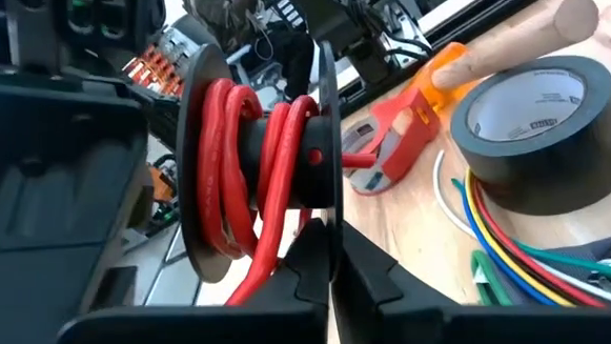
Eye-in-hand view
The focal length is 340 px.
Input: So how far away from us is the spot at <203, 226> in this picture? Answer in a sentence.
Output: The depth at the spot at <203, 226> is 9.8 centimetres.
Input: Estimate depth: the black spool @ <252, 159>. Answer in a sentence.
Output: From where the picture was taken, the black spool @ <252, 159> is about 10.6 centimetres away.
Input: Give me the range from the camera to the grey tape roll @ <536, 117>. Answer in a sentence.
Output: From the viewpoint of this photo, the grey tape roll @ <536, 117> is 28.8 centimetres away.
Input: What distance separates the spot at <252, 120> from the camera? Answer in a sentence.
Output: The distance between the camera and the spot at <252, 120> comes out to 11.1 centimetres.
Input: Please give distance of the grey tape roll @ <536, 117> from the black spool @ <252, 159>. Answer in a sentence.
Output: The grey tape roll @ <536, 117> and the black spool @ <252, 159> are 28.1 centimetres apart.
